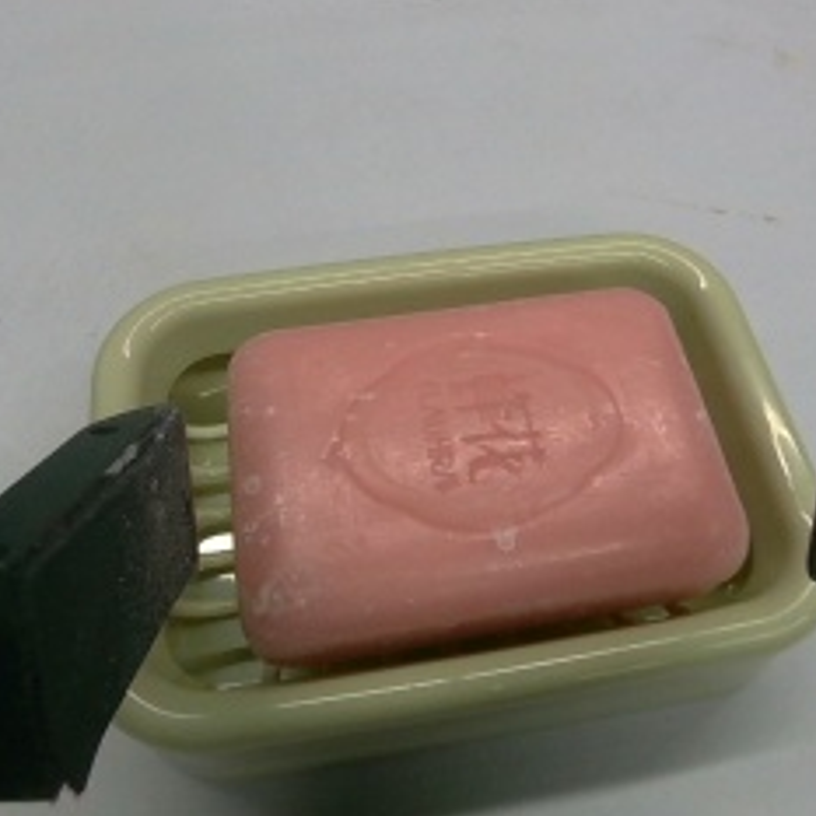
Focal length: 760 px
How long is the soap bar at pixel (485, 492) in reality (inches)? 2.9 inches end to end.
